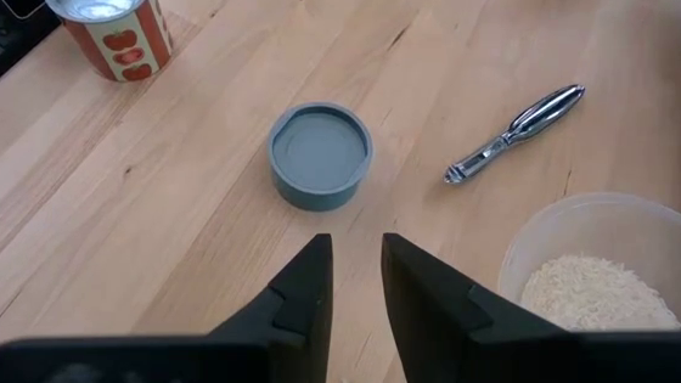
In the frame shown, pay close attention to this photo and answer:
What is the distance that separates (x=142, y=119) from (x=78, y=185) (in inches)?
2.39

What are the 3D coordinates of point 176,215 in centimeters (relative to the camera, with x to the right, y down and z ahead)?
(-10.5, 1.6, 24.9)

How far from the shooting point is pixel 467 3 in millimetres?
354

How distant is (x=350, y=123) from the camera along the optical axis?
0.257 m

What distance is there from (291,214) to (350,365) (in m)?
0.099

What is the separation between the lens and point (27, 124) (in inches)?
10.14

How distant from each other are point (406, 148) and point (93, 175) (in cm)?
21.6

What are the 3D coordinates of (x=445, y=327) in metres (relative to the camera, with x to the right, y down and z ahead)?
(0.018, 0.023, 0.068)

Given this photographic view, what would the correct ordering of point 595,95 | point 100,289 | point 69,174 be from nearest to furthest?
1. point 100,289
2. point 69,174
3. point 595,95

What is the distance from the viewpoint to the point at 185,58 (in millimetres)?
293

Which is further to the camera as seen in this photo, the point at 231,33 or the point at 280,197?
the point at 231,33

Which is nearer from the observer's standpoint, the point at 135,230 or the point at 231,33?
the point at 135,230

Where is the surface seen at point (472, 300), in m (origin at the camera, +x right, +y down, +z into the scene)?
(0.023, 0.019, 0.068)

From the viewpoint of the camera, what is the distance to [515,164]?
0.298 metres

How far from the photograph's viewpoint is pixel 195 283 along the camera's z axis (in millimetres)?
235

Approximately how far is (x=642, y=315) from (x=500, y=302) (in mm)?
252

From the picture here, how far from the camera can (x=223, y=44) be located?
303 millimetres

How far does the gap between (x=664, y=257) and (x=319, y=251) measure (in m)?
0.269

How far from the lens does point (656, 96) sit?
1.119ft

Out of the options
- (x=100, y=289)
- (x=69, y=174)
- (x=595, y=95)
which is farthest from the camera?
(x=595, y=95)

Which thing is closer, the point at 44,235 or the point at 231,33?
the point at 44,235

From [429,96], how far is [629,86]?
0.179 meters

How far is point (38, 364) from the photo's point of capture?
3.2 cm
